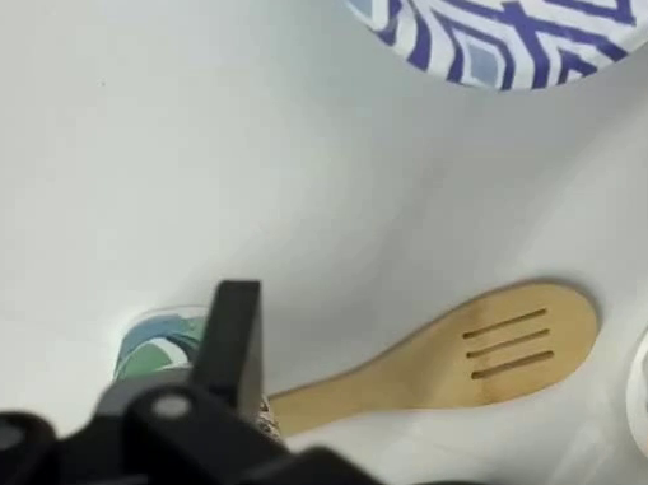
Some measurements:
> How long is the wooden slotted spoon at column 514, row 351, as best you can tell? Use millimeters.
158 mm or so.
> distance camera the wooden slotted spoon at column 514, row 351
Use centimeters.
It's about 43.8 cm away.
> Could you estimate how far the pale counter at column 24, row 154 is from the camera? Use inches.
It's 13.8 in away.
